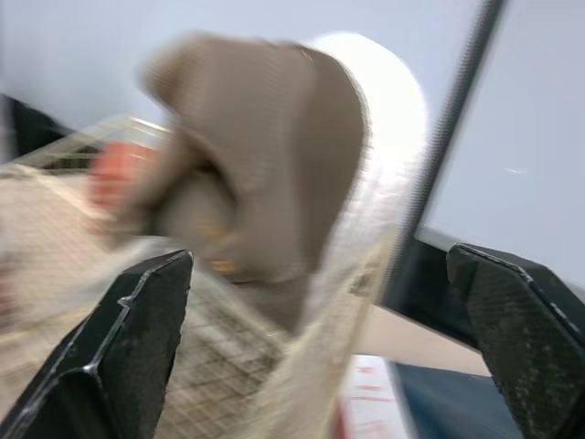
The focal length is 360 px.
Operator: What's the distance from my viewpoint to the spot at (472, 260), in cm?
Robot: The camera is 8.8 cm from the spot at (472, 260).
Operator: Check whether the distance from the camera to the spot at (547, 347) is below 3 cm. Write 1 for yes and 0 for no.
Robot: 0
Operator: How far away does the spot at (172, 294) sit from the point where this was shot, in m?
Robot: The camera is 0.086 m from the spot at (172, 294).
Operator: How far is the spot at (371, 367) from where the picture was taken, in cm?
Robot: I'd estimate 35.6 cm.
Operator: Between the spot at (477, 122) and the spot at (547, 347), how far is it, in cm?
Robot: I get 64.2 cm.
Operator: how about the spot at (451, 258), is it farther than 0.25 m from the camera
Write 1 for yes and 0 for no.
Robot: 0
